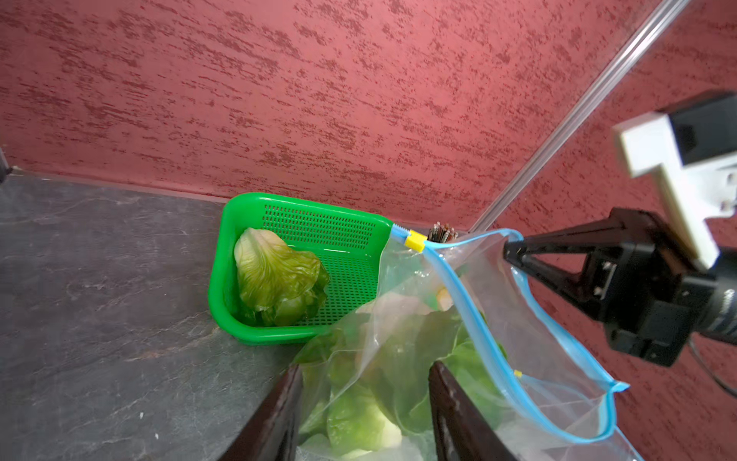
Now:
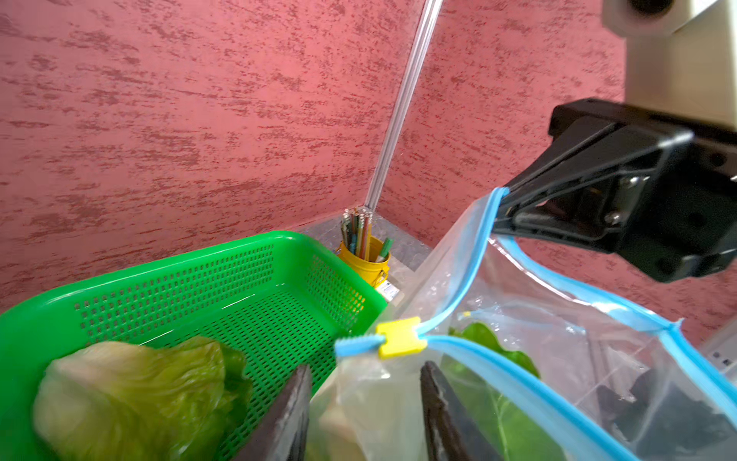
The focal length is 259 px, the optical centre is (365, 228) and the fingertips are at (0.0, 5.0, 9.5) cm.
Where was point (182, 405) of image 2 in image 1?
[292, 280]
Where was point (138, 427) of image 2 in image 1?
[271, 277]
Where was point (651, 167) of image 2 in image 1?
[617, 259]
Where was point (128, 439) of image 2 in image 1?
[266, 280]
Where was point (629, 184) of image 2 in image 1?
[604, 266]
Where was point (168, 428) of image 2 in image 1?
[283, 286]
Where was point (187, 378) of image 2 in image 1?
[299, 269]
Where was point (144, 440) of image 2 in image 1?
[272, 285]
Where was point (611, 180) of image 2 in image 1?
[598, 261]
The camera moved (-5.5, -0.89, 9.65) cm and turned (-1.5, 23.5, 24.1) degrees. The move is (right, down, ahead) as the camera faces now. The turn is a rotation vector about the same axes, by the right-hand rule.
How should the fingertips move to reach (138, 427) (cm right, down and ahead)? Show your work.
Match in image 1: (271, 277)
Lens distortion: small, but non-square pixels can throw off triangulation
Estimated depth ≈ 20.3 cm
Right of the camera ≈ -17.9 cm
Down from the camera ≈ 14.6 cm
Offset = (right, down, depth) − fingertips = (-17.9, 14.6, 20.3) − (0.0, 5.0, 9.5) = (-17.9, 9.6, 10.8) cm
Between the fingers? no
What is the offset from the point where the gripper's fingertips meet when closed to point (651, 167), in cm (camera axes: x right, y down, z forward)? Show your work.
Match in image 1: (617, 259)
Lens distortion: small
Corrected for the turn = (617, 259) rotated by (1.5, -23.5, -24.1) degrees = (457, 184)
Shift in x = 457 − 651 = -194 px
Pixels from centre = 457 − 365 = 92 px
Depth = (focal length × move right − pixels from centre × move ahead) ÷ shift = (259 × (-5.5) − 92 × 9.65) ÷ (-194) = (-1424.5 − 887.8) ÷ (-194) = -2312.3 ÷ (-194) = 11.9 cm
Right of the camera = (x − centre x) × depth ÷ focal length = (651 − 365) × 11.9 ÷ 259 = 13.1 cm
Down from the camera = (y − centre y) × depth ÷ focal length = (167 − 228) × 11.9 ÷ 259 = -2.8 cm
Offset = (right, down, depth) − fingertips = (13.1, -2.8, 11.9) − (0.0, 5.0, 9.5) = (13.1, -7.8, 2.4) cm
Between the fingers? no
